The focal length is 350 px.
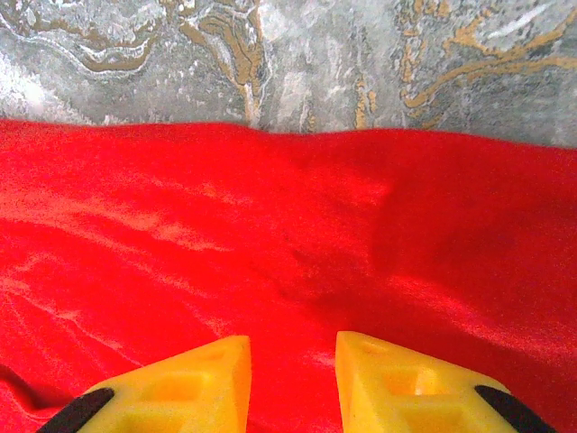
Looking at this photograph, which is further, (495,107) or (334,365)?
(334,365)

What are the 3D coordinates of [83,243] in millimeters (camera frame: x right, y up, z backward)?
(-77, -10, -131)

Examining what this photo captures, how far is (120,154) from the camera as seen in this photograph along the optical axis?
0.364 ft

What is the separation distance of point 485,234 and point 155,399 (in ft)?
0.252

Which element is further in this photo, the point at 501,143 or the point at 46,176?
the point at 46,176

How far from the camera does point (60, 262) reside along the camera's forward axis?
0.460 feet

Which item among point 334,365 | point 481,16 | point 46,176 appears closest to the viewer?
point 481,16

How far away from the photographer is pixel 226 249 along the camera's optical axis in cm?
10.5

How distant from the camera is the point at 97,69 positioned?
119 millimetres

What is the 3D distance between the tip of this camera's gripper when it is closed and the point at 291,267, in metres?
0.022

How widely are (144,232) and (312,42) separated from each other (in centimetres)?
7.7

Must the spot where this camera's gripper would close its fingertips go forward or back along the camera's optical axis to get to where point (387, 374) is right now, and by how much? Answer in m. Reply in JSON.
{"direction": "back", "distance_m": 0.023}

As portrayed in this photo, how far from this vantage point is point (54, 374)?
0.168 m

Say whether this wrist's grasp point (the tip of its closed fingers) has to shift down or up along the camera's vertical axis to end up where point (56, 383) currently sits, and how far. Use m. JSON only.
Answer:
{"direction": "down", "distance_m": 0.046}

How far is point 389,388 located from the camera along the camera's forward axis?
0.238 feet

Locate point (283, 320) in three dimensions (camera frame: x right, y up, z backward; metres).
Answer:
(-0.002, -0.030, -0.103)

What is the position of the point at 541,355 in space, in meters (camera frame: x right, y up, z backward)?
(0.055, -0.031, -0.077)

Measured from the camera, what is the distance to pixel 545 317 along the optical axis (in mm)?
75

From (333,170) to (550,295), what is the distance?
0.178ft

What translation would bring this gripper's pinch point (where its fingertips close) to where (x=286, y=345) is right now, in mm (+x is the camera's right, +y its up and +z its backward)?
(-2, -3, -12)

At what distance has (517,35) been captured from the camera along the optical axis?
6.9 cm

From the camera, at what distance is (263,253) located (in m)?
0.100

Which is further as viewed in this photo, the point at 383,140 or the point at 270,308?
the point at 270,308

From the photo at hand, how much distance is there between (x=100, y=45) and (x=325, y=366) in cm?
12.5

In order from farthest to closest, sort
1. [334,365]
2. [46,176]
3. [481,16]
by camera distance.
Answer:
[46,176], [334,365], [481,16]

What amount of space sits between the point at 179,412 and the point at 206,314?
57 millimetres

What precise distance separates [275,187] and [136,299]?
0.072 m
